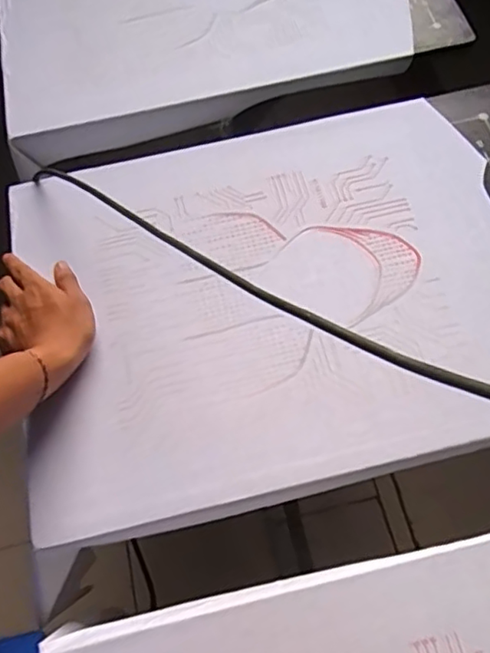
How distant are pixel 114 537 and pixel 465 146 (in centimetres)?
56.1

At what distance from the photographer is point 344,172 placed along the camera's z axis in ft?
2.23

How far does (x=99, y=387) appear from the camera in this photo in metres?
0.59

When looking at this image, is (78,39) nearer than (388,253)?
No

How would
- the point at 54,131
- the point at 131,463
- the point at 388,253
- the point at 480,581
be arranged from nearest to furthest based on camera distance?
the point at 480,581 < the point at 131,463 < the point at 388,253 < the point at 54,131

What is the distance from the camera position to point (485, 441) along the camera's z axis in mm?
553

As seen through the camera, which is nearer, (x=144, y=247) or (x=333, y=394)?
(x=333, y=394)

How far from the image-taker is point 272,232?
65.6 cm

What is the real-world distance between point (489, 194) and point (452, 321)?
0.16m

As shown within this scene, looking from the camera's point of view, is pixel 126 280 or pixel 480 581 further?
pixel 126 280

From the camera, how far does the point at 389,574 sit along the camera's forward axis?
51.4 cm

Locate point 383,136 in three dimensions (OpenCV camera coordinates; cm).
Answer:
(16.3, -22.4, 69.3)

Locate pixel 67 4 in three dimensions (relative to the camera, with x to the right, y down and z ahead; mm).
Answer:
(-257, -466, 845)

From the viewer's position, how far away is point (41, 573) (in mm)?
549

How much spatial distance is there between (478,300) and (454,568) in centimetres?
25.5

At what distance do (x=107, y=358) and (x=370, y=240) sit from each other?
0.30m

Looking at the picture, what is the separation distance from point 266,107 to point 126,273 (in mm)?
302

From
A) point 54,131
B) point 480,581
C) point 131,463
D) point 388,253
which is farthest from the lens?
point 54,131

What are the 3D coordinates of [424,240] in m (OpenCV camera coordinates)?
(0.192, -0.092, 0.635)

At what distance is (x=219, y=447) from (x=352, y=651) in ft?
0.65

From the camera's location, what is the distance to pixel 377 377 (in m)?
0.56

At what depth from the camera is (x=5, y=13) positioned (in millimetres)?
839

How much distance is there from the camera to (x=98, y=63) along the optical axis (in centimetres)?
78.1
